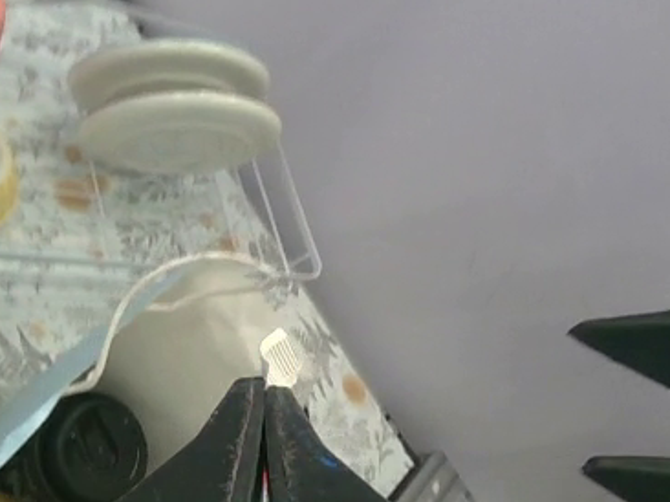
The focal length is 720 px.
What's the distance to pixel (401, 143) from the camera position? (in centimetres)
around 85.3 centimeters
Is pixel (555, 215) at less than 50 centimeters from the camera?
nope
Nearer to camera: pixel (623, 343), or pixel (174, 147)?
pixel (623, 343)
